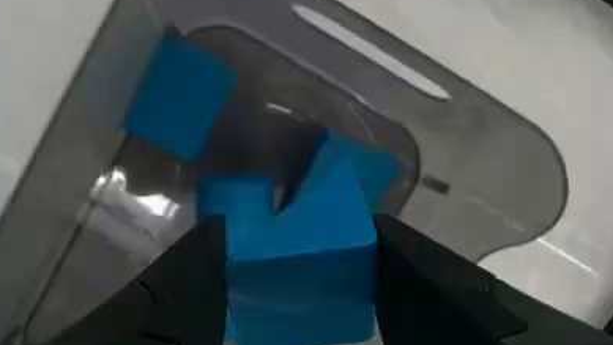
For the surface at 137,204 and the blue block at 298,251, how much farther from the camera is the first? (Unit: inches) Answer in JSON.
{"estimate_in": 4.9}
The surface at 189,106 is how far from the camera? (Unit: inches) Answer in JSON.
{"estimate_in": 7.7}
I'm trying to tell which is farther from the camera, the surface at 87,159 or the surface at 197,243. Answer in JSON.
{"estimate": "surface at 87,159"}
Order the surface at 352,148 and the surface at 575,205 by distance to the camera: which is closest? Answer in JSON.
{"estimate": "surface at 352,148"}
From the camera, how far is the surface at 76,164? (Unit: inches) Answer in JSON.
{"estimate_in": 8.5}
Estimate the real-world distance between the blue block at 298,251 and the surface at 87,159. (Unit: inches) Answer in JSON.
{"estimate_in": 6.0}
